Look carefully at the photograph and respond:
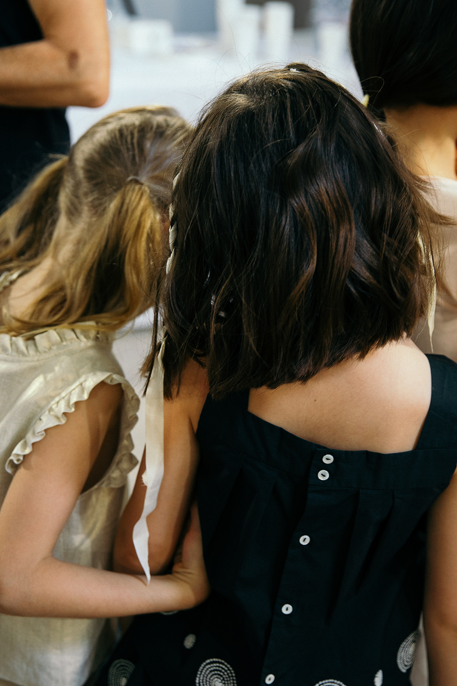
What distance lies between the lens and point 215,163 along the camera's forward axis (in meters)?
0.59

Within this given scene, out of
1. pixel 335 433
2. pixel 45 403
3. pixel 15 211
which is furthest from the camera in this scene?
pixel 15 211

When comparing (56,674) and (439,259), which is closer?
(439,259)

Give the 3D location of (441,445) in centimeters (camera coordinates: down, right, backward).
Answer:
(10, 20, -66)

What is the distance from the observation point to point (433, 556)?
0.74 meters

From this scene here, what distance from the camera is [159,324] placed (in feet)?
2.31

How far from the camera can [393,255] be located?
612 millimetres

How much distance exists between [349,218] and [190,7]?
3601mm

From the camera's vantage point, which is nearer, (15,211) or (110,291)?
(110,291)

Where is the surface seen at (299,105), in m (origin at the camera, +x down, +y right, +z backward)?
(-0.20, 0.06, -0.58)

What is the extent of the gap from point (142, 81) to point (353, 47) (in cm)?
136

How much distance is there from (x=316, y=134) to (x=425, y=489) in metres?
0.35

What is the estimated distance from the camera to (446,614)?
2.49ft

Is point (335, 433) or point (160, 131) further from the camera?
point (160, 131)

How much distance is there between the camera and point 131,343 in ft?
4.35

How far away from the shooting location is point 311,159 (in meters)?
0.56

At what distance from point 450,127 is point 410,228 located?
0.95ft

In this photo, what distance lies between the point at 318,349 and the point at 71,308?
1.19ft

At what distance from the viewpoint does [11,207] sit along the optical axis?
1.05 metres

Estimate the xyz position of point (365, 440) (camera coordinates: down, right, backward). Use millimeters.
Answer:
(91, 128, -660)

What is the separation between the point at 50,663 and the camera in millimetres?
898

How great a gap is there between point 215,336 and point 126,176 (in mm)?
330

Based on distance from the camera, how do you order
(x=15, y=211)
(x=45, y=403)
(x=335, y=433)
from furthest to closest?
(x=15, y=211)
(x=45, y=403)
(x=335, y=433)
